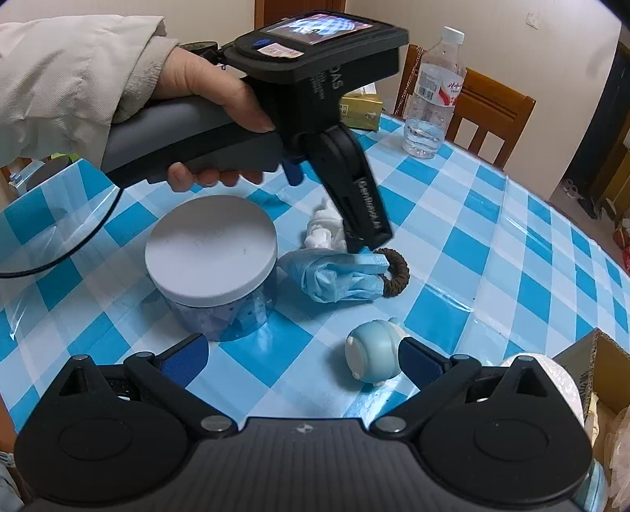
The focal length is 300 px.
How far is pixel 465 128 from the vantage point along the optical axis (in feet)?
5.692

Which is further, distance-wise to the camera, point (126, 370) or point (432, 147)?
point (432, 147)

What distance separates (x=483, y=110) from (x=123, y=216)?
0.871 meters

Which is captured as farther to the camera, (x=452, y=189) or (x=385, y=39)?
(x=452, y=189)

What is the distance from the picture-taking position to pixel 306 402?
204 mm

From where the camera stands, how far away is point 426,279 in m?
0.291

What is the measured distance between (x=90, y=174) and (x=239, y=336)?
0.286 metres

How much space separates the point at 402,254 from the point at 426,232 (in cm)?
5.5

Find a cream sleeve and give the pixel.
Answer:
[73,77]

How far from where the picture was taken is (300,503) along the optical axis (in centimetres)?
3.4

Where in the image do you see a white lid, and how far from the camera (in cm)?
[212, 251], 19.7 cm

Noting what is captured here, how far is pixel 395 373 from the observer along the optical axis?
19.6cm

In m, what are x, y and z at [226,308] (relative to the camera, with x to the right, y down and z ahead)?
(-0.060, 0.035, 0.193)

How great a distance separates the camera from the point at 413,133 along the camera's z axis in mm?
429

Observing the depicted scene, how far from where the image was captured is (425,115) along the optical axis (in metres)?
0.394

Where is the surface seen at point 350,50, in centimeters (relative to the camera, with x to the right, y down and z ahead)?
(1.8, -10.1, 11.9)

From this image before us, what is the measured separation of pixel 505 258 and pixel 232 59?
0.366 meters

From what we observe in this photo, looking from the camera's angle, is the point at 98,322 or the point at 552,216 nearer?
the point at 98,322

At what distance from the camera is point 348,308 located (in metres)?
0.261

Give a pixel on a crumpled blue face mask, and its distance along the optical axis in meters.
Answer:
[339,275], 0.221 meters
